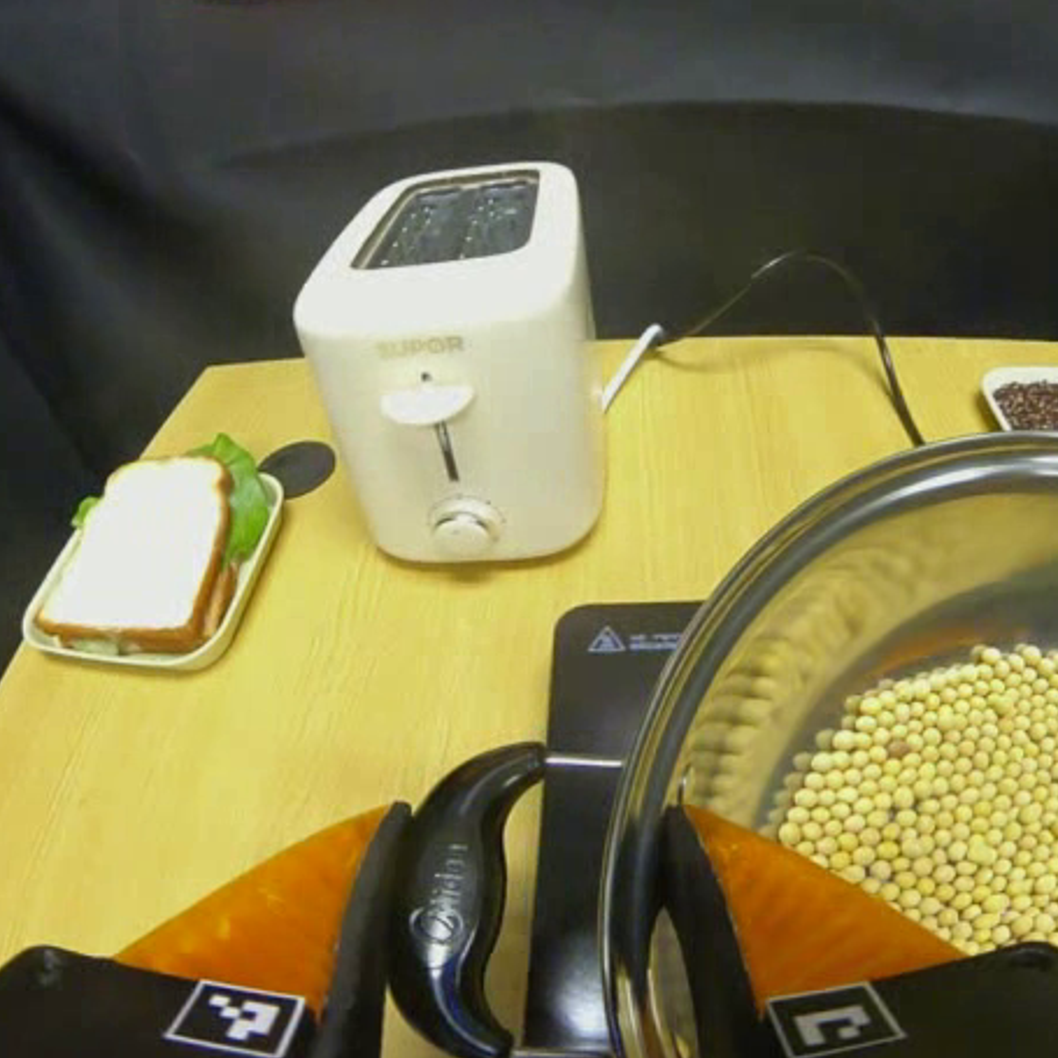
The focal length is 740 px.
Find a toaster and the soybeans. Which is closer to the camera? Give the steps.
Toaster: at (454, 359), depth ≈ 27.4 cm
Soybeans: at (1019, 812), depth ≈ 16.8 cm
Depths: 16.8 < 27.4
Answer: soybeans
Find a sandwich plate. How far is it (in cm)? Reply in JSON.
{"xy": [247, 570], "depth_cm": 34.8}
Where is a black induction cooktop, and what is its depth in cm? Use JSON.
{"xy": [601, 675], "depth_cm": 25.8}
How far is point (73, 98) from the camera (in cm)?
41.1
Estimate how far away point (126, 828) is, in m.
0.250
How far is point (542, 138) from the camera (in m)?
0.469
